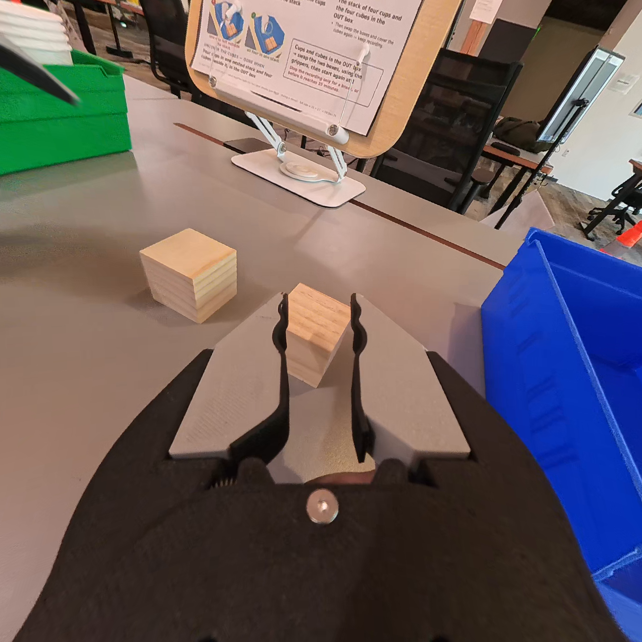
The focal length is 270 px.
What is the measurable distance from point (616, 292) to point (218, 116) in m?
0.835

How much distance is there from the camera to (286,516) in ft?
0.158

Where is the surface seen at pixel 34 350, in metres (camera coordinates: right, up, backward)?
(-0.198, -0.021, -0.186)

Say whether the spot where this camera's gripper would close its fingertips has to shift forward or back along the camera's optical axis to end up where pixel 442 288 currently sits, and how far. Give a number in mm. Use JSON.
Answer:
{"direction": "forward", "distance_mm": 203}

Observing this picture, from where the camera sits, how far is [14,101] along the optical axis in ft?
0.957

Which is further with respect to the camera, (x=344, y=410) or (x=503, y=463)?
(x=344, y=410)

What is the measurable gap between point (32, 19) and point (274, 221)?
323mm

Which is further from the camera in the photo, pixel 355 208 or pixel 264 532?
pixel 355 208

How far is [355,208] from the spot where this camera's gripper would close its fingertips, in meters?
0.373

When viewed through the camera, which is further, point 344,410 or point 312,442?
point 344,410

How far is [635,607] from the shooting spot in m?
0.112

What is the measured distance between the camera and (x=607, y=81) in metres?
1.170

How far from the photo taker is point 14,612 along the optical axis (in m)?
0.112

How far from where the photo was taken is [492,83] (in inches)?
39.54

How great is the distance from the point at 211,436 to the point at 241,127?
790 millimetres

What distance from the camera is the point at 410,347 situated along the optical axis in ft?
0.312

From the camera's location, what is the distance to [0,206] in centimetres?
27.8

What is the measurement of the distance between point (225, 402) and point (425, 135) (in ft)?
5.141

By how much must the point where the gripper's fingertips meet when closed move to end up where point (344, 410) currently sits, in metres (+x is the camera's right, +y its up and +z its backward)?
(0.019, -0.083, -0.054)

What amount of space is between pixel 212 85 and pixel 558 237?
0.473 m

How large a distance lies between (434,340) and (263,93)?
390 mm

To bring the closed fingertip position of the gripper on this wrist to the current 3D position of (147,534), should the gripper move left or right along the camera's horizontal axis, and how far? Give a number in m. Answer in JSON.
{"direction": "left", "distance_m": 0.029}

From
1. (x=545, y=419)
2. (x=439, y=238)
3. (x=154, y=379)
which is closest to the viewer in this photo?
(x=545, y=419)

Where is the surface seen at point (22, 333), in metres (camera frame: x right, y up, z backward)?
(-0.213, -0.009, -0.193)

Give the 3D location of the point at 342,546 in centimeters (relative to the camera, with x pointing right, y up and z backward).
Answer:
(0.4, -3.7, -4.5)

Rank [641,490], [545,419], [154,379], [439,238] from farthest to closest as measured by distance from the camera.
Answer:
1. [439,238]
2. [154,379]
3. [545,419]
4. [641,490]

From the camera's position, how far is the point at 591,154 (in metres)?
4.684
